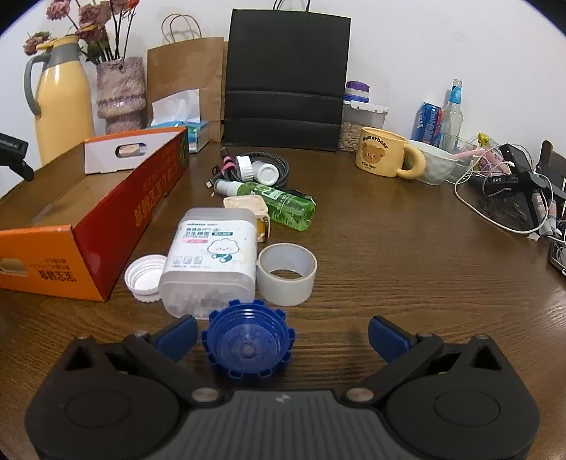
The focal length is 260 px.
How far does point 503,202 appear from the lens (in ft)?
1.384

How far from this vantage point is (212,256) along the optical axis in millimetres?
168

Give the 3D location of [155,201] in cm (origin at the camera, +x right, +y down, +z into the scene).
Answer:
(-15.2, -6.3, 28.2)

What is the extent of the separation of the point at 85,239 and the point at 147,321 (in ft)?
0.245

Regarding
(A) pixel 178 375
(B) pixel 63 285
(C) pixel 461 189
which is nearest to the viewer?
(A) pixel 178 375

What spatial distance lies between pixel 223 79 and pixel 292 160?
11.29 inches

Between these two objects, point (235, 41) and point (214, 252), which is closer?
point (214, 252)

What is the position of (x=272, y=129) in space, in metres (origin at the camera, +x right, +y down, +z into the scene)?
(-0.023, -0.273, 0.528)

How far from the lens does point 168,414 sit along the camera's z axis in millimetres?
46

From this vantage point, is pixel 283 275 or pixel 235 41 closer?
pixel 283 275

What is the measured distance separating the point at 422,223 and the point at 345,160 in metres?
0.254

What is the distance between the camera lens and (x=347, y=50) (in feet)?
1.381

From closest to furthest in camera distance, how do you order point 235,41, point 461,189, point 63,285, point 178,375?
1. point 178,375
2. point 63,285
3. point 235,41
4. point 461,189

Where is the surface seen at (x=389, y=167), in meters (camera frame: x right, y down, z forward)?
(0.200, -0.164, 0.449)

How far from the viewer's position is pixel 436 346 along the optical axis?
0.076 m

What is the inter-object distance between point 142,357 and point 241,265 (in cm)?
10.1

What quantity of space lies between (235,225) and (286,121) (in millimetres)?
422

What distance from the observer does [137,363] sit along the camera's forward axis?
7.0 centimetres

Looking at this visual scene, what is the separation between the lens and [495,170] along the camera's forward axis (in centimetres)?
55.8

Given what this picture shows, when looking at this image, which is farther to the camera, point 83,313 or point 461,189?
point 461,189

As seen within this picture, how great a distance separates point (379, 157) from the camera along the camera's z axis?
1.447 ft

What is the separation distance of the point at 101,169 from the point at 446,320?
57.2cm

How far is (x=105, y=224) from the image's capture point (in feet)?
0.565
